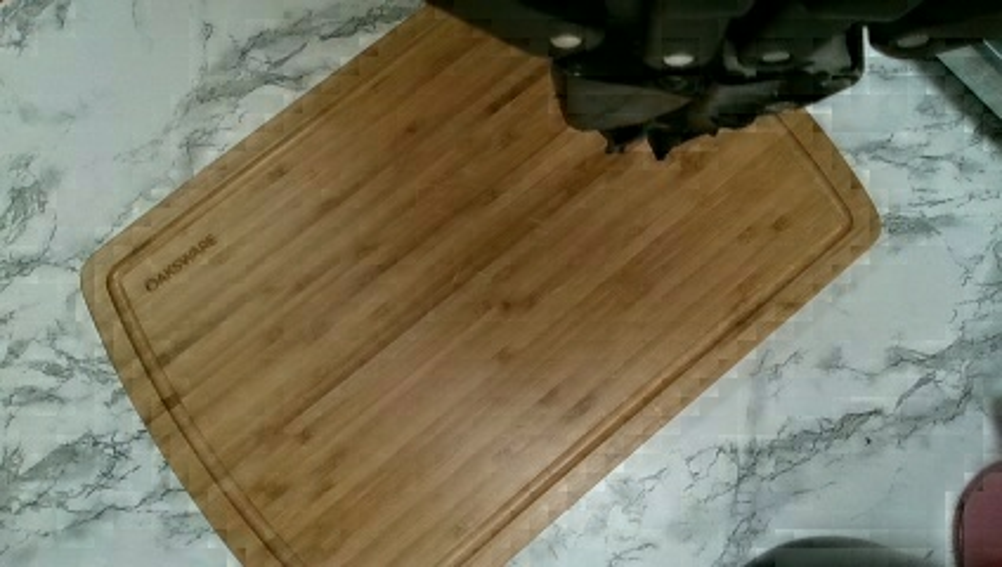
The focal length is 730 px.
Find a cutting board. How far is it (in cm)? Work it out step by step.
Pixel: (473, 320)
Opposite edges: (329, 79), (618, 464)
Size in pixels = √((618 - 329)² + (464 - 79)²) = 481 px
Actual size ≈ 29.7 cm
Depth = focal length × actual size / size in pixels = 730 × 29.7 / 481 = 45.1 cm
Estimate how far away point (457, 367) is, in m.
0.424
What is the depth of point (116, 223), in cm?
46.4
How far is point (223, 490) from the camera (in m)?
0.417
